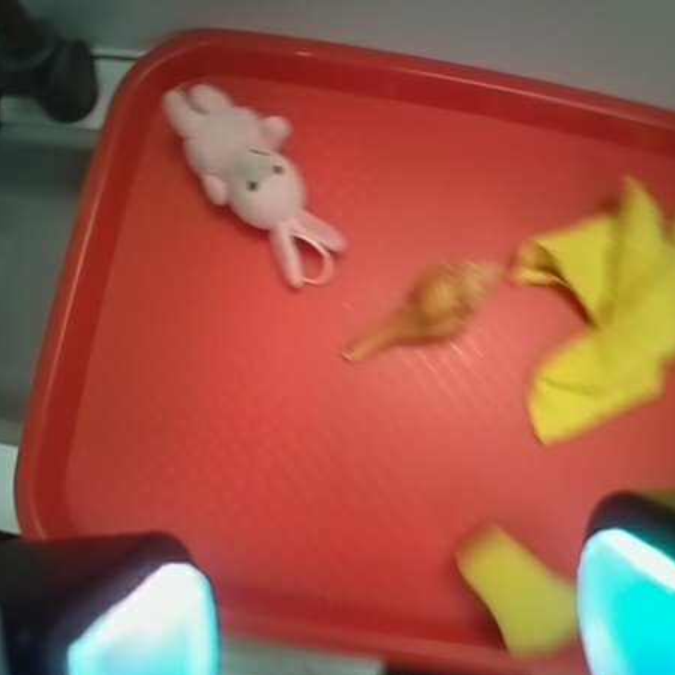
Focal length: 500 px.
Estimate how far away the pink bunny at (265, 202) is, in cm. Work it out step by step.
Actual size ≈ 10.8 cm
Edges: (212, 88), (304, 283)
Apparent size = √((304 − 212)² + (283 − 88)²) = 216 px
Depth = focal length × actual size ÷ apparent size = 500 × 10.8 ÷ 216 = 25.0 cm
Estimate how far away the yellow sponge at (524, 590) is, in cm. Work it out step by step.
Actual size ≈ 6.1 cm
Edges: (486, 528), (560, 648)
Apparent size = √((560 − 486)² + (648 − 528)²) = 141 px
Depth = focal length × actual size ÷ apparent size = 500 × 6.1 ÷ 141 = 21.6 cm
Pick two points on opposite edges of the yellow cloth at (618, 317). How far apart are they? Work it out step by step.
Actual size ≈ 9.6 cm
Edges: (564, 230), (662, 388)
Apparent size = √((662 − 564)² + (388 − 230)²) = 186 px
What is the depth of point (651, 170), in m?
0.268
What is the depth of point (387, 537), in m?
0.238
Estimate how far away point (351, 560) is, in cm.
23.7
